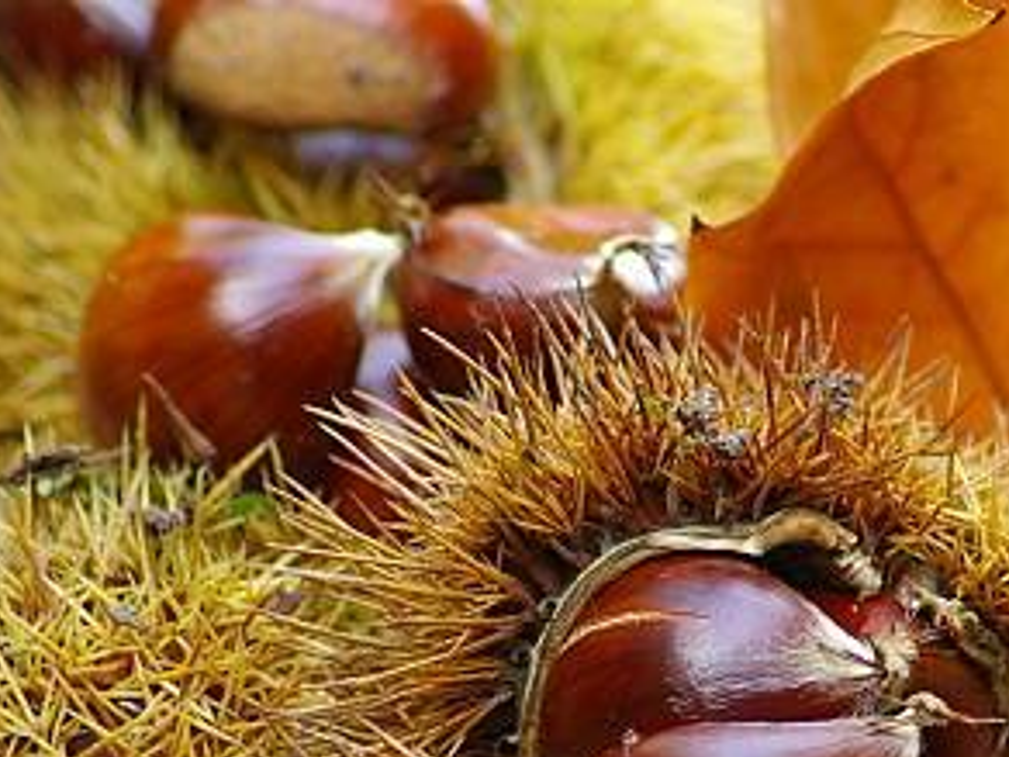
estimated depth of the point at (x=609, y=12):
17.2 inches
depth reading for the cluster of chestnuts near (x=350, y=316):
14.9 inches
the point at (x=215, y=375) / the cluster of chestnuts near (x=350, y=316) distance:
0.6 inches
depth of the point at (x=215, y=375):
14.8 inches
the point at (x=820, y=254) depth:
15.2 inches
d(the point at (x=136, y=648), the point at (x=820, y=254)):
3.3 inches
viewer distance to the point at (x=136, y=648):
13.8 inches
